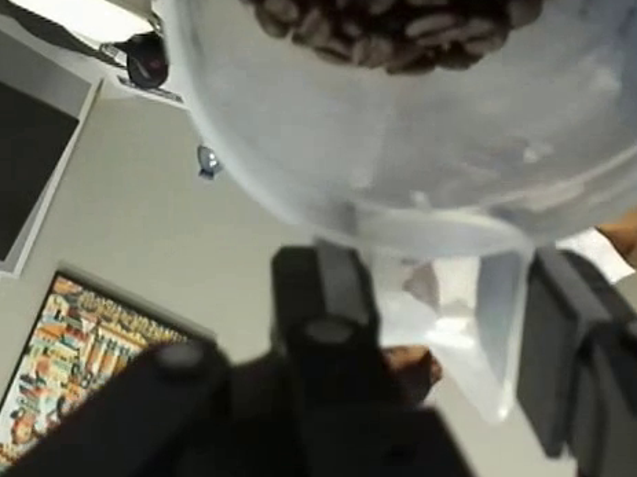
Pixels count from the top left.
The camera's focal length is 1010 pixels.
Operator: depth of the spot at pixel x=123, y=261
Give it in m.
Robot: Approx. 2.424m.
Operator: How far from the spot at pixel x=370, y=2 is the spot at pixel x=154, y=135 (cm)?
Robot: Approx. 231.1cm.
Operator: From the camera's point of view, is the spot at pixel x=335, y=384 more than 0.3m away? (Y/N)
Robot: N.
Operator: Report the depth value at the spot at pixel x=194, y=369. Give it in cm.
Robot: Approx. 11.8cm.
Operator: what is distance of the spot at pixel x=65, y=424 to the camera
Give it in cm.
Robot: Approx. 10.7cm.
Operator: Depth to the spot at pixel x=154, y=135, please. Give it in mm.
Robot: Approx. 2433mm.
